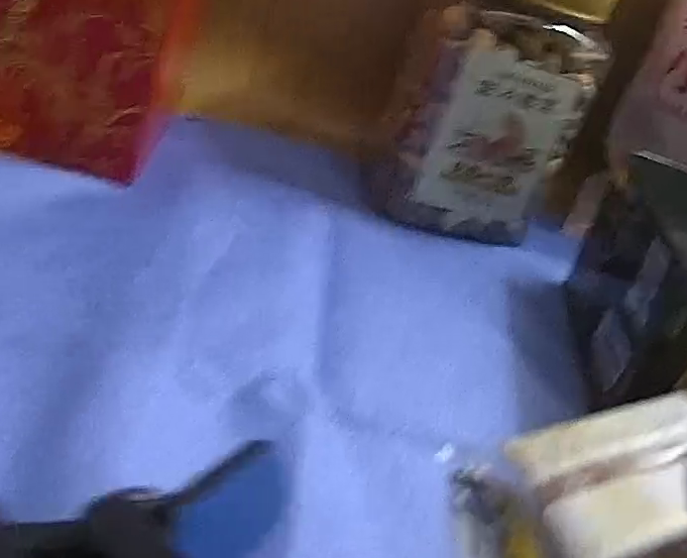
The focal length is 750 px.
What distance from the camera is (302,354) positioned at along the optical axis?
0.279 meters

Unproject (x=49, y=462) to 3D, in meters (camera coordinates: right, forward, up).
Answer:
(-0.089, 0.206, -0.053)

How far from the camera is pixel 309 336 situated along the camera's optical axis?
0.949 feet

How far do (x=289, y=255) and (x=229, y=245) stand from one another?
0.090ft

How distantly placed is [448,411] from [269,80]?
25.3cm

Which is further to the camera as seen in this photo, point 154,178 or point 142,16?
point 154,178

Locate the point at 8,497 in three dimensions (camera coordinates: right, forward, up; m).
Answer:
(-0.098, 0.193, -0.061)

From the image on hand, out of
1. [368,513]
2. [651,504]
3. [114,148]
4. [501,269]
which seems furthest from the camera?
[501,269]

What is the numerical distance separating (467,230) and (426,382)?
0.446ft

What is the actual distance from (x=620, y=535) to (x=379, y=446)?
0.087 meters

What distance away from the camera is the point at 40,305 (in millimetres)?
256

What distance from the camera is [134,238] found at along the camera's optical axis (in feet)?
1.000

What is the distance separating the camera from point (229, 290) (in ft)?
0.971

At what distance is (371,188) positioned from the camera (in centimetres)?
40.6

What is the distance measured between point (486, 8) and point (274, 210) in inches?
5.55

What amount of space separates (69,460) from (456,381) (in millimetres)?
153

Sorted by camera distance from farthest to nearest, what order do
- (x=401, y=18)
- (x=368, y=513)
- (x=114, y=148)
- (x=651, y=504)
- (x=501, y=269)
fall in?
(x=401, y=18) → (x=501, y=269) → (x=114, y=148) → (x=368, y=513) → (x=651, y=504)

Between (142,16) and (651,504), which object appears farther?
(142,16)

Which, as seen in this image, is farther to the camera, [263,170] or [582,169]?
[582,169]

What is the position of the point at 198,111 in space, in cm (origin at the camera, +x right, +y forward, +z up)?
(-8.7, 42.6, 9.6)

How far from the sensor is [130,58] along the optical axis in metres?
0.311

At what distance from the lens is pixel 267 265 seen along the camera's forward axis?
31.8cm

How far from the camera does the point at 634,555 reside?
0.638ft
